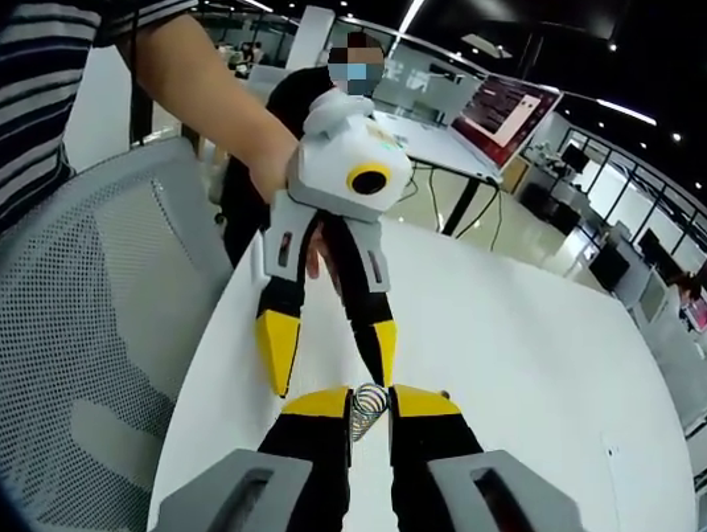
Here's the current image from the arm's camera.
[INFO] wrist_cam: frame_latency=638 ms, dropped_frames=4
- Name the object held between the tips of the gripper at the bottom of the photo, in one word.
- Spring
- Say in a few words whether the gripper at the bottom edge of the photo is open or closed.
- Nearly closed, on an object
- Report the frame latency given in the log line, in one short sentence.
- The frame latency is 638 ms.
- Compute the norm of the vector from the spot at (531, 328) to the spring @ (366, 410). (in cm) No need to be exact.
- Measured point to point, the spot at (531, 328) and the spring @ (366, 410) are 43 centimetres apart.
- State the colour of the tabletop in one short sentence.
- The tabletop is white.
